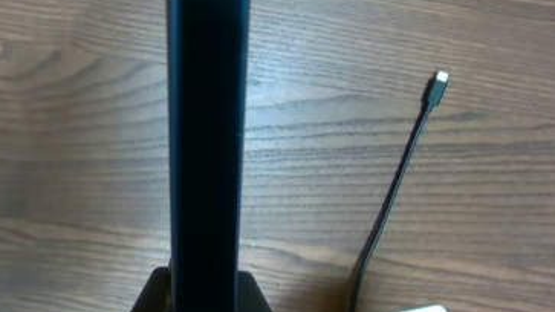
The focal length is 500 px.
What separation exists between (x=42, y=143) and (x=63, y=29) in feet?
0.268

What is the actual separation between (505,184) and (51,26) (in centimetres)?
37.6

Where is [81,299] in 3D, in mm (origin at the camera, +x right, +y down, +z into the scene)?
(-140, 102, 347)

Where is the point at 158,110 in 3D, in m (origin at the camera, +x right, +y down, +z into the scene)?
(-0.087, -0.033, 0.353)

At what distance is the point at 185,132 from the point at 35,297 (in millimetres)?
336

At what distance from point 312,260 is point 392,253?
0.065 meters

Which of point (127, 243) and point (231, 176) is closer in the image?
point (231, 176)

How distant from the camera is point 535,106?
438mm

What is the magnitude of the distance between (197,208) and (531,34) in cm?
44.1

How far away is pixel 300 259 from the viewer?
0.391 metres

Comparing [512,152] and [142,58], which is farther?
[512,152]

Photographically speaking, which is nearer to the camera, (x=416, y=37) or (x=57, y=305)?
(x=57, y=305)

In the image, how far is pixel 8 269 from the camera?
33.1 cm

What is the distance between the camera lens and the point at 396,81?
0.403 m

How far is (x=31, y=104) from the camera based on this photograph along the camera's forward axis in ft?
1.074

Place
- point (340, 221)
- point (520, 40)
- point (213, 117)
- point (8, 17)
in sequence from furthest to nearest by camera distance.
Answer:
point (520, 40)
point (340, 221)
point (8, 17)
point (213, 117)

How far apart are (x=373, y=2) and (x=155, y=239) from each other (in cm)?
24.6

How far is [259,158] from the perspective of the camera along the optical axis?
1.234 ft

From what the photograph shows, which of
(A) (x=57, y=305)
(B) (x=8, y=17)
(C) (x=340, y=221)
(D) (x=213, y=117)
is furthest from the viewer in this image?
(C) (x=340, y=221)

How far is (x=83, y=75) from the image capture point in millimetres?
336

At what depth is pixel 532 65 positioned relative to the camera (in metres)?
0.435

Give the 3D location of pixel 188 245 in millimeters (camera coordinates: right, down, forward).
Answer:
(-12, 12, 68)

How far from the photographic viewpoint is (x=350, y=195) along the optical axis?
1.308 feet
